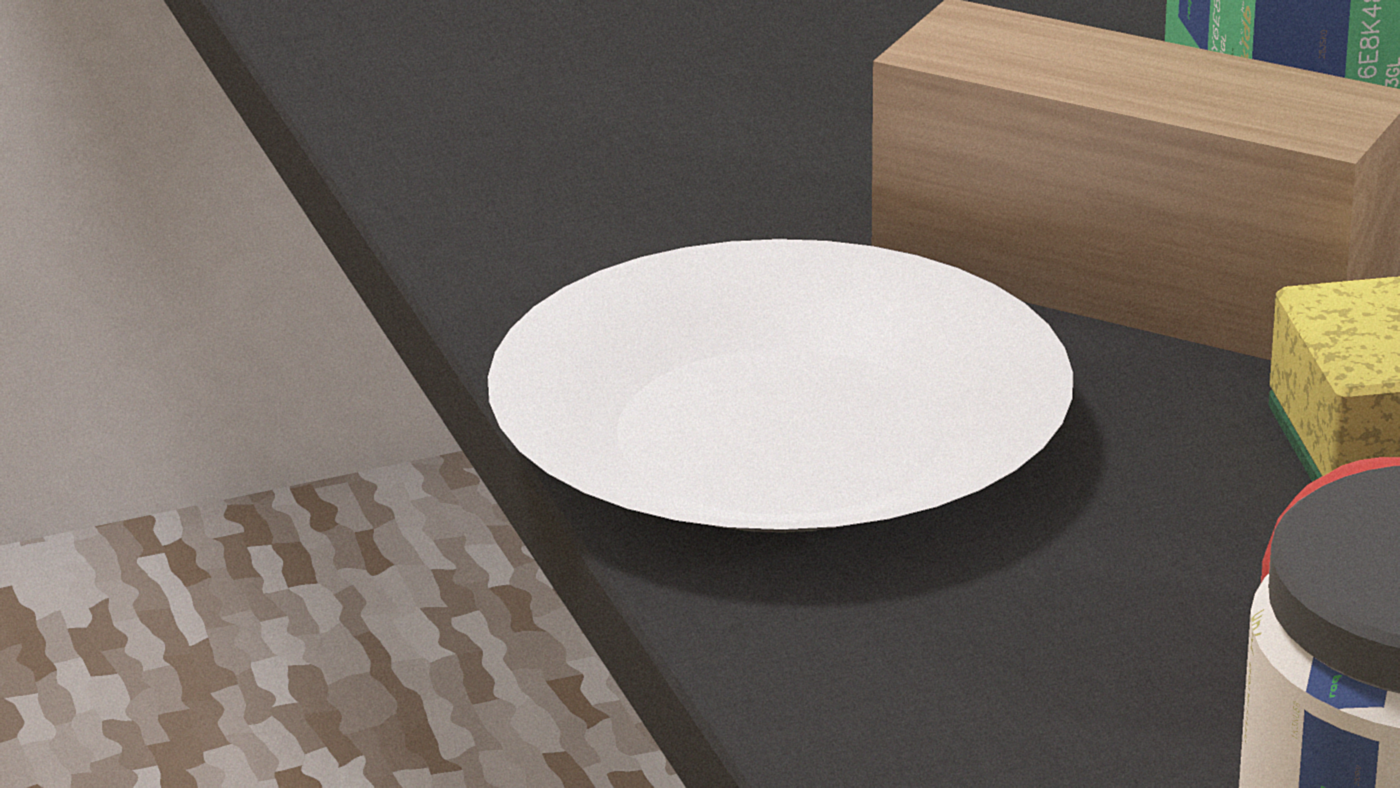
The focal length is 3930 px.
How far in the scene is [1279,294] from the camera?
114.0cm

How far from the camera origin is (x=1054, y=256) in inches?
47.49

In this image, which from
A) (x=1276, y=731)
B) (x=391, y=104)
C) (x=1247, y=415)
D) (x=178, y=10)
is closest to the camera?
(x=1276, y=731)

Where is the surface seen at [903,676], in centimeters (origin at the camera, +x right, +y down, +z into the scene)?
(5.4, 7.5, 104.0)

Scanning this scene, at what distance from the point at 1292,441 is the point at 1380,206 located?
0.085 meters

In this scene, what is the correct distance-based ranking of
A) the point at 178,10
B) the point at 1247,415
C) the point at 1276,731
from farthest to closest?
the point at 178,10
the point at 1247,415
the point at 1276,731

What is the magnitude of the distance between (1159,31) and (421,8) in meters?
0.265

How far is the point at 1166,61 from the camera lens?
1203mm

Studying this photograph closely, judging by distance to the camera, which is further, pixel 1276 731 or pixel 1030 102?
pixel 1030 102

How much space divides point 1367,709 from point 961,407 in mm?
314

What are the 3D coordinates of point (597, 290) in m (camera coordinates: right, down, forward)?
(-0.031, -0.031, 1.187)

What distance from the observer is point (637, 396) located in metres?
1.164

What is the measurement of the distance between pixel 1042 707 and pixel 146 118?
1.354 meters

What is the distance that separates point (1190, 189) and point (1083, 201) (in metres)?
0.036

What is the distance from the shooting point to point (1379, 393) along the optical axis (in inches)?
42.94

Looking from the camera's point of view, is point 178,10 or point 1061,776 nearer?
point 1061,776

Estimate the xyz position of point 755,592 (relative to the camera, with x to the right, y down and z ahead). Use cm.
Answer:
(1.5, 5.4, 107.7)

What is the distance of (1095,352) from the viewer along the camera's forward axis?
119.1cm

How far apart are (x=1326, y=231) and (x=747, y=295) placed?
0.176 metres

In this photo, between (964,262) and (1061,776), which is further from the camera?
(964,262)

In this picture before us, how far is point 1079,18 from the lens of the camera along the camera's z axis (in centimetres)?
140.3

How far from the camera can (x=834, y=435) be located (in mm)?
1142

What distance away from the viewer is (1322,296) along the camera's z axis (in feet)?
3.727
